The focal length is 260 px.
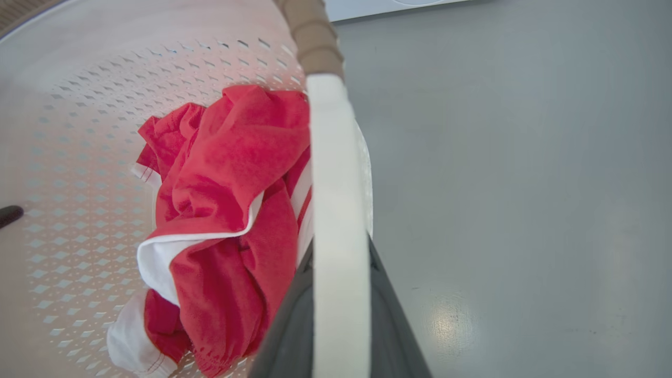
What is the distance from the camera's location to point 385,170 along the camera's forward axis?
0.366 metres

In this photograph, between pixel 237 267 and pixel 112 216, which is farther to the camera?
pixel 112 216

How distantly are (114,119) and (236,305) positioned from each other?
0.667ft

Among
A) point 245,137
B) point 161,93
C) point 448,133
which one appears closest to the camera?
point 245,137

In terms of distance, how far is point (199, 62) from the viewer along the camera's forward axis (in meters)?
0.172

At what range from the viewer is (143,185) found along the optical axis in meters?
0.254

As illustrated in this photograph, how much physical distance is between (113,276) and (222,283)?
17.6cm

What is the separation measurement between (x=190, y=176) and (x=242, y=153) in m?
0.033

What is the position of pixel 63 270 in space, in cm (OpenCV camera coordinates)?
(-23.6, 7.0, 21.2)

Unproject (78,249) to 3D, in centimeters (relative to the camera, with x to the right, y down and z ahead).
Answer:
(-23.1, 5.3, 22.2)

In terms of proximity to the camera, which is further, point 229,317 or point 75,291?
point 75,291

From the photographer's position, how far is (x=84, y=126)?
8.23 inches

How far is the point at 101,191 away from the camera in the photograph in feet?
0.764

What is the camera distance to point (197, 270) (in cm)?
13.6

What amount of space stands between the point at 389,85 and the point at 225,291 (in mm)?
317

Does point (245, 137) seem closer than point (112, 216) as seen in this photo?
Yes

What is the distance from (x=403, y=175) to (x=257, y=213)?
0.835ft

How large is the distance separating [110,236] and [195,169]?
0.181m

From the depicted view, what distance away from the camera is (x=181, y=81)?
0.193m

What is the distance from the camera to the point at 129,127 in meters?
0.230

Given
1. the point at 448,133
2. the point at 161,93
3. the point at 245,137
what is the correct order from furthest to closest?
the point at 448,133, the point at 161,93, the point at 245,137

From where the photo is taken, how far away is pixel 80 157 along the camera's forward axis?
8.47 inches

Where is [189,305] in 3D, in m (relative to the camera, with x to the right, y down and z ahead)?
(-0.077, 0.061, 0.134)
